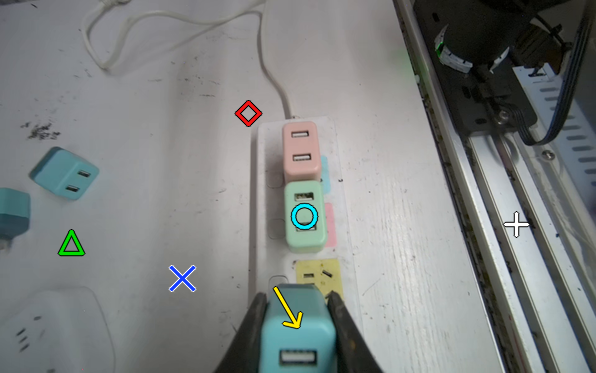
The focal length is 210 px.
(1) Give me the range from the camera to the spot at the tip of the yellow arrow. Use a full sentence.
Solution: From the lens, the spot at the tip of the yellow arrow is about 67 millimeters away.
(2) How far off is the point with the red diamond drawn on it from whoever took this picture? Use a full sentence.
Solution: Relative to the camera, the point with the red diamond drawn on it sits at a depth of 256 millimeters.
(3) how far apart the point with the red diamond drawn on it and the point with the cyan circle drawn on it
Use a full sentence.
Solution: Straight-line distance, the point with the red diamond drawn on it to the point with the cyan circle drawn on it: 170 millimeters.
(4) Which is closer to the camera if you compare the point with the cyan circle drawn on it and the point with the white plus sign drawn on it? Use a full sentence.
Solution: Of the point with the cyan circle drawn on it and the point with the white plus sign drawn on it, the one in front from the camera's view is the point with the cyan circle drawn on it.
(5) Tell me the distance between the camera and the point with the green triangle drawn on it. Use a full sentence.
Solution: Seen from the camera, the point with the green triangle drawn on it lies at a depth of 223 millimeters.
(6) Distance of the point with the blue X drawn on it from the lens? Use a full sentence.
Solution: The depth of the point with the blue X drawn on it is 200 millimeters.
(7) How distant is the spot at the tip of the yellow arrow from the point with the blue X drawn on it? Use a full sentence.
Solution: The Euclidean distance from the point with the blue X drawn on it to the spot at the tip of the yellow arrow measures 178 millimeters.
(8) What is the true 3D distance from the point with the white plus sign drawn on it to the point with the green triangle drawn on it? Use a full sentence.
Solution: The distance separating the point with the white plus sign drawn on it and the point with the green triangle drawn on it is roughly 440 millimeters.
